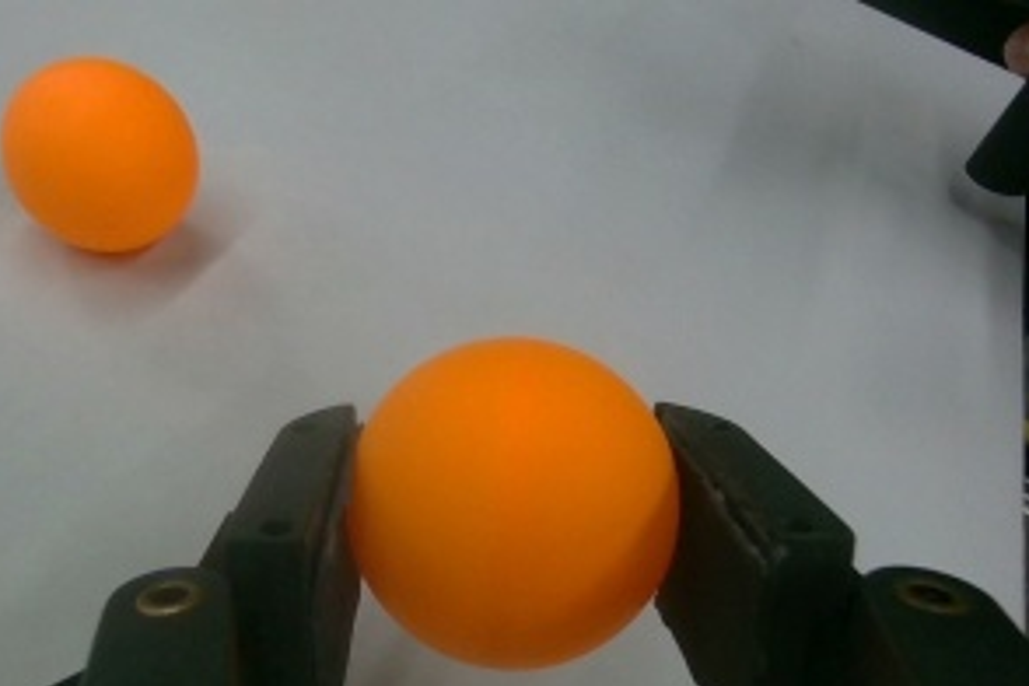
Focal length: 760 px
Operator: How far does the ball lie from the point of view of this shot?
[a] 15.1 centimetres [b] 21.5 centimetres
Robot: [a]
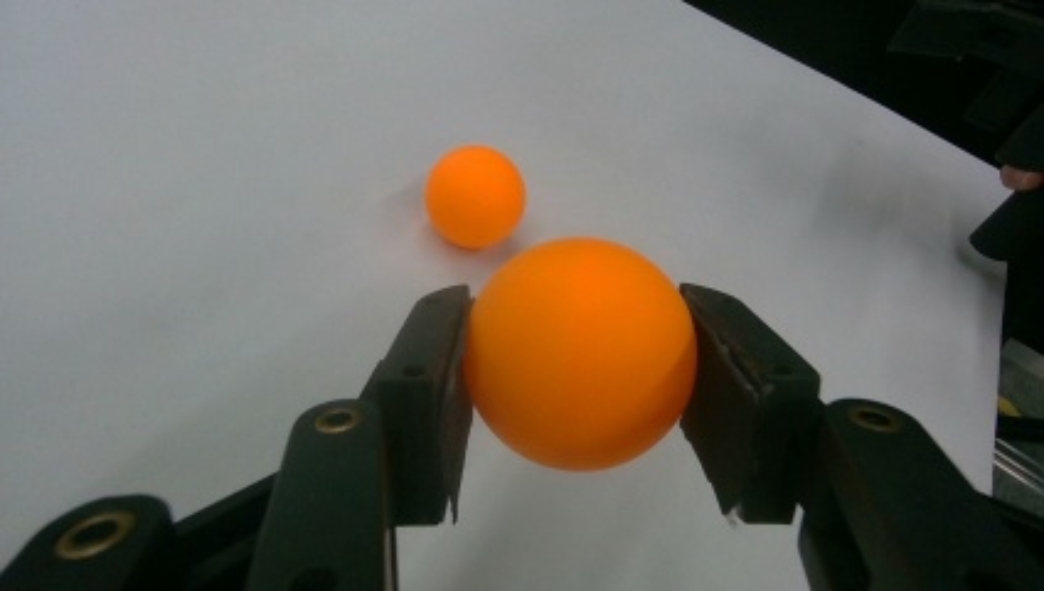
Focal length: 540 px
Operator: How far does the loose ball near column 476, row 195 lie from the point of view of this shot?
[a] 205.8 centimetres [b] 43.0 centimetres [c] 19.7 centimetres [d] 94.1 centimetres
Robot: [c]
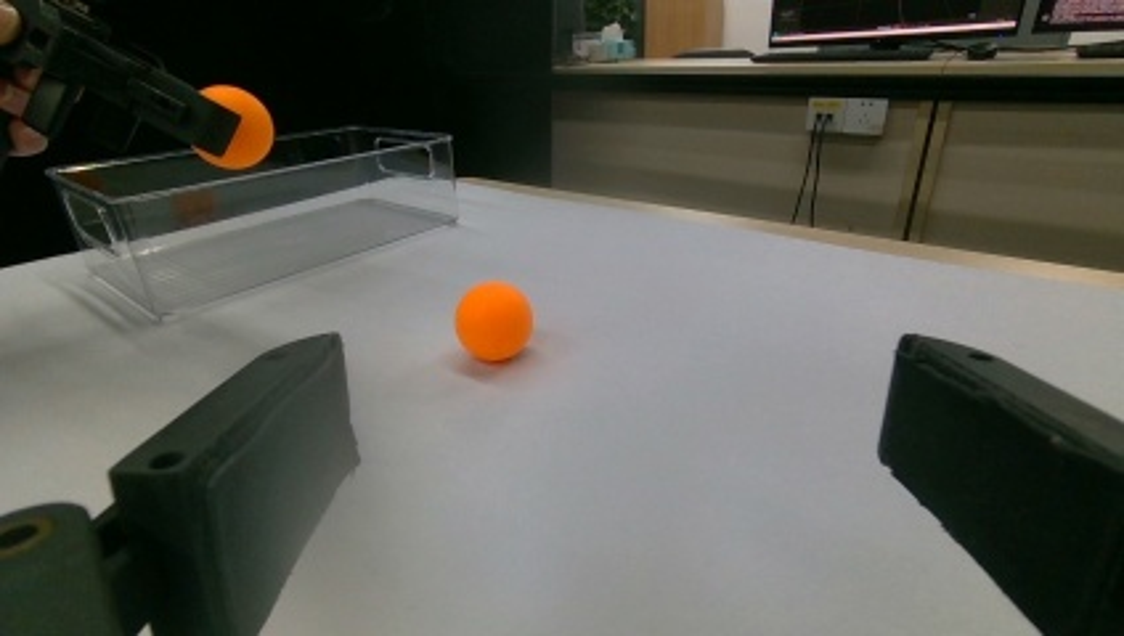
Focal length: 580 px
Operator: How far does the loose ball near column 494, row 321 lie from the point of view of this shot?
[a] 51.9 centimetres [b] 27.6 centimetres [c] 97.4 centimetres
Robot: [b]
